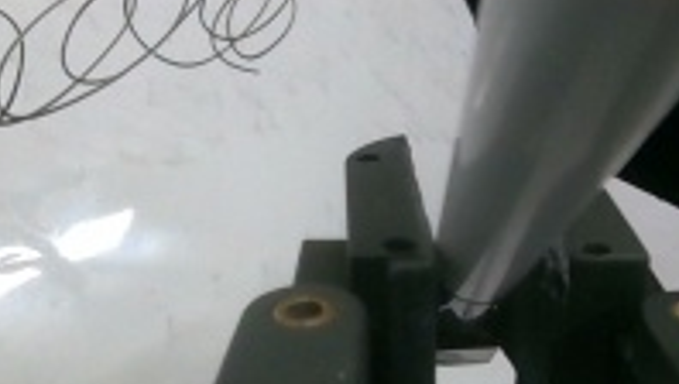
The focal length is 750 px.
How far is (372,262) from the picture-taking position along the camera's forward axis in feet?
0.277

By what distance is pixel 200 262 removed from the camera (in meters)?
0.214

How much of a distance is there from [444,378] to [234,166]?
0.105 m

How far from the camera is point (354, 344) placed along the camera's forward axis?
2.85 inches

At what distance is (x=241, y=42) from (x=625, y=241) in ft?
0.633

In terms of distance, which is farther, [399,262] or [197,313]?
[197,313]

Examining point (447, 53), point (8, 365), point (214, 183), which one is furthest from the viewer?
point (447, 53)

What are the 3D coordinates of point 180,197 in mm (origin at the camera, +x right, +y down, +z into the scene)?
(-45, 2, 218)

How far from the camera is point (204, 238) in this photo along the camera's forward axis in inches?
8.59

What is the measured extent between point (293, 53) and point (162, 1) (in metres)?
0.050

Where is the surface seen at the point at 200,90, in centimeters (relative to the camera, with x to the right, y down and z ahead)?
(-4.2, -3.0, 23.7)

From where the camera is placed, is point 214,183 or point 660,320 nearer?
point 660,320

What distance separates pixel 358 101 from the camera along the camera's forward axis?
11.29 inches

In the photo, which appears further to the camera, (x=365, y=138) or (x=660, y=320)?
(x=365, y=138)

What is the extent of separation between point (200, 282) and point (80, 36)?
75mm

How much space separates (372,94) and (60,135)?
12.7cm

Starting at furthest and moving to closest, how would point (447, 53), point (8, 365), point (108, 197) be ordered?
point (447, 53), point (108, 197), point (8, 365)

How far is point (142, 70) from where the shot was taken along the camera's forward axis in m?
0.226

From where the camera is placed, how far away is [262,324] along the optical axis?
3.00 inches

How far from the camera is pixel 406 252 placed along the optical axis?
0.283ft

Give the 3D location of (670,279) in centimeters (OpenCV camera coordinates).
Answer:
(20.6, 5.4, 44.2)

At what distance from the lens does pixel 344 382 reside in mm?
66
